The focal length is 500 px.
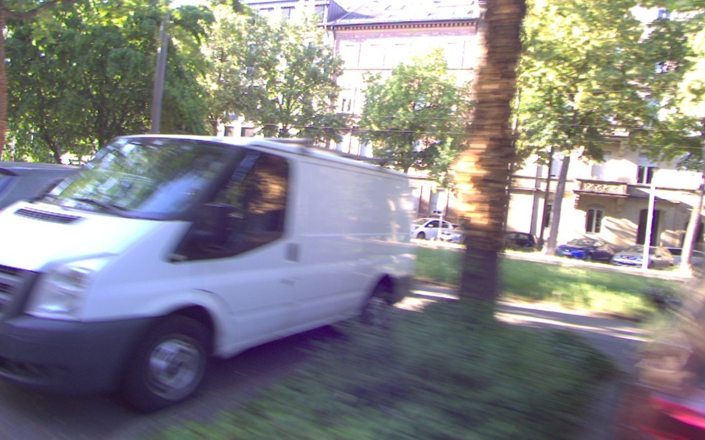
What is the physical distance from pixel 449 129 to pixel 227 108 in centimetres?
1413

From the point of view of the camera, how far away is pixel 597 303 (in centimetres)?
868

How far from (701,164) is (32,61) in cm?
2944

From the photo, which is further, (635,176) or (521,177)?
(635,176)

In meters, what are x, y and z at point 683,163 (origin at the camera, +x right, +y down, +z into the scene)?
(18.93, -3.09, 28.92)

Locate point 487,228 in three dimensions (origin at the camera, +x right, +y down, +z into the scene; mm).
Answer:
(1203, 78, 4494)

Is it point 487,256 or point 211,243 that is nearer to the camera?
point 211,243

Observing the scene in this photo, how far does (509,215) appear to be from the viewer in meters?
4.53

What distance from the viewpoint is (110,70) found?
1500 cm

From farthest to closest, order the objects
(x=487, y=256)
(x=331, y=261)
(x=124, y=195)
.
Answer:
(x=331, y=261) → (x=487, y=256) → (x=124, y=195)

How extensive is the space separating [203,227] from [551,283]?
7.82 meters

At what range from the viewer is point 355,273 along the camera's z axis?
5.25 m

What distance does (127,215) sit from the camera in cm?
331

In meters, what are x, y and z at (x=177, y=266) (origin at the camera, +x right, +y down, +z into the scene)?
(-1.16, 0.30, 3.29)

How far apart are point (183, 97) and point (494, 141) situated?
1543cm

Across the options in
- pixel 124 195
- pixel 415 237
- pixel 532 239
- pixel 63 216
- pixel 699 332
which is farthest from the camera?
pixel 532 239

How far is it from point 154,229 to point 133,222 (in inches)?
5.3

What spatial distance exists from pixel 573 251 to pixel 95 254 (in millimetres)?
26768

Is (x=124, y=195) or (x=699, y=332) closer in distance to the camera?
(x=699, y=332)

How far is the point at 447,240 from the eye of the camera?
28386 millimetres

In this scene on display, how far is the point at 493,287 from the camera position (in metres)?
4.52

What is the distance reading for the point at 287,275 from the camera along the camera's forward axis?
430 cm

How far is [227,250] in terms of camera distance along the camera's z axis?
3547 millimetres
